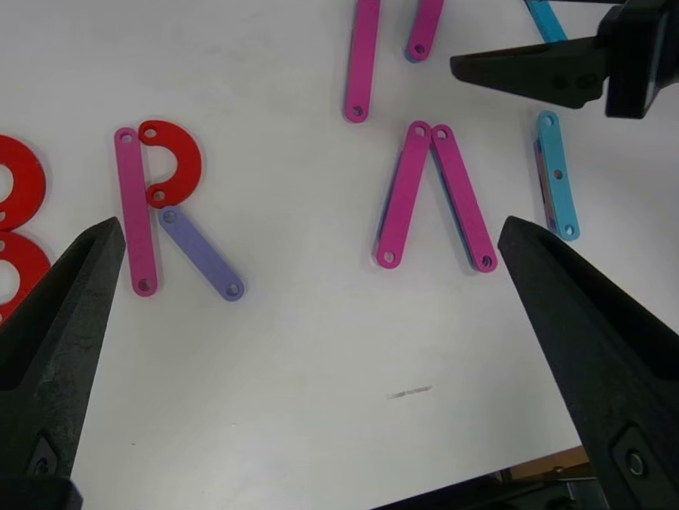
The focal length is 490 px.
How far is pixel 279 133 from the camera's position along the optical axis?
1.297 ft

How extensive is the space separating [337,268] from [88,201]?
0.644 ft

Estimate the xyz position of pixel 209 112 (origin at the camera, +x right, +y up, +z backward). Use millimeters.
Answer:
(-105, 115, -381)

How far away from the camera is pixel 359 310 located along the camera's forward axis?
38.7 centimetres

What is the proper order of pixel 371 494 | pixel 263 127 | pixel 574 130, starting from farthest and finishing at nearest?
1. pixel 574 130
2. pixel 263 127
3. pixel 371 494

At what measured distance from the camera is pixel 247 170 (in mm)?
381

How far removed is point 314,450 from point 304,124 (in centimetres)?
25.6

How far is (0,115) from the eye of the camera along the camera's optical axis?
332mm

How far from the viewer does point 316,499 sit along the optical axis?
0.350 meters

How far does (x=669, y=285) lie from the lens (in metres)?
0.480

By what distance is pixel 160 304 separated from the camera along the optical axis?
13.47 inches

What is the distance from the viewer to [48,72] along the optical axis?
34.8cm

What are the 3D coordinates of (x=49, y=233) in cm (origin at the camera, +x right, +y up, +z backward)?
(-20.9, 1.6, -32.7)

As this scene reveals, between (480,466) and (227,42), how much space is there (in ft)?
1.304

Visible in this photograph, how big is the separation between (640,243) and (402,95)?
0.846 feet

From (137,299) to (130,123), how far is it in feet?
0.450

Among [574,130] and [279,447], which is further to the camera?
[574,130]

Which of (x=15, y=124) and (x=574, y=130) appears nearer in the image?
(x=15, y=124)

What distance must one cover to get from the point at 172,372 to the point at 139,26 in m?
0.276

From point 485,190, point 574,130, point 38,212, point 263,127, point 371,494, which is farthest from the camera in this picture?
point 574,130

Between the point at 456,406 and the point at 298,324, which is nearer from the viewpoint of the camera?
the point at 298,324

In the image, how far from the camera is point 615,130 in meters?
0.498

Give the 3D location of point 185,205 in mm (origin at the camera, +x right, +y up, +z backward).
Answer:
(-118, 38, -361)
